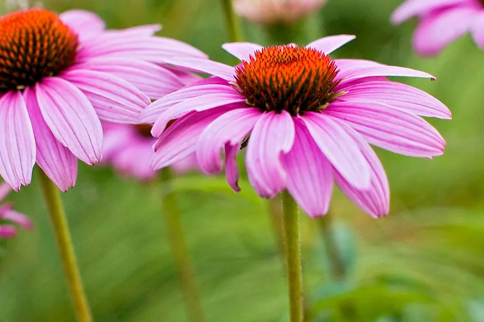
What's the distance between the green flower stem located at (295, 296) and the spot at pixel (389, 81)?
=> 7.3 centimetres.
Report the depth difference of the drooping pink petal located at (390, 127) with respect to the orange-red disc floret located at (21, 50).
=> -6.4 centimetres.
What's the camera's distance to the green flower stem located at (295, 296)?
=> 27.8 centimetres.
